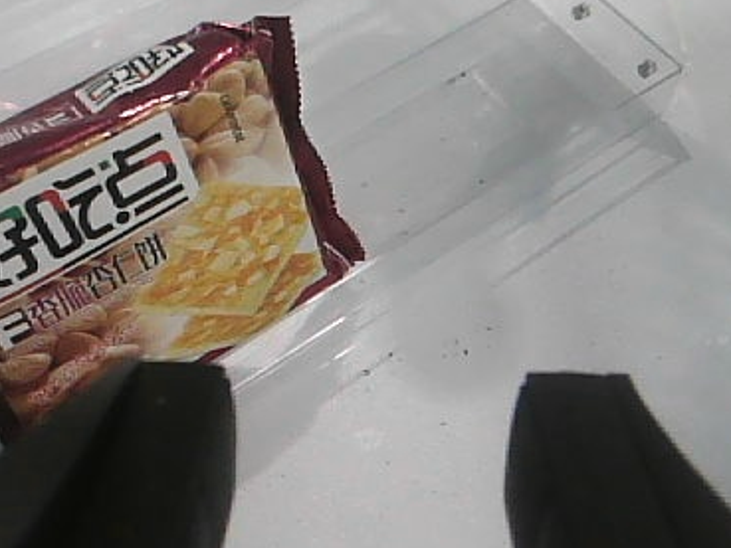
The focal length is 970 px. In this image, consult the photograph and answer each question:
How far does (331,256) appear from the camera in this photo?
38.0 centimetres

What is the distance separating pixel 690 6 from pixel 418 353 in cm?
23.9

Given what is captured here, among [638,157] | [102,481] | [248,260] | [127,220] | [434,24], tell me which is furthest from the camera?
[434,24]

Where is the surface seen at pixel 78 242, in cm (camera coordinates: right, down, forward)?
(-8.9, -1.0, 30.2)

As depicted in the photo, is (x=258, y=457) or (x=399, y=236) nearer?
(x=258, y=457)

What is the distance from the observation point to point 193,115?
303 mm

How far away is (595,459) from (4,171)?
9.02 inches

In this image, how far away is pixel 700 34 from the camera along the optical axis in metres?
0.48

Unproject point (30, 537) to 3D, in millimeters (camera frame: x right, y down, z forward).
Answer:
(-27, 21, 80)

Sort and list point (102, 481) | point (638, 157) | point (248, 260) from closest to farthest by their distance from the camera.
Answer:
point (102, 481) < point (248, 260) < point (638, 157)

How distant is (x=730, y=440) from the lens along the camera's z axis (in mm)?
376

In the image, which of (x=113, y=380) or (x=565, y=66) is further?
(x=565, y=66)

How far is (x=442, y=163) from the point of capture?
44.0 cm

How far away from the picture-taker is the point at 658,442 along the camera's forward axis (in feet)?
0.33

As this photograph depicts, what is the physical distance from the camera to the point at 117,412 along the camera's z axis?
0.348 feet

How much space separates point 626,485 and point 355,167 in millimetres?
353

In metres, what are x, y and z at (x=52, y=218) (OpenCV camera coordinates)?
(-0.094, -0.017, 0.293)

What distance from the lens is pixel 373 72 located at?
1.537 ft

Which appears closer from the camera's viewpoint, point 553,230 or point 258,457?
point 258,457

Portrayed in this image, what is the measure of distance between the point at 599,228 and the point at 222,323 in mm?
171

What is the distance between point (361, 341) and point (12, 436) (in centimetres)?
13.5

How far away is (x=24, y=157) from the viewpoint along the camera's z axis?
285 millimetres
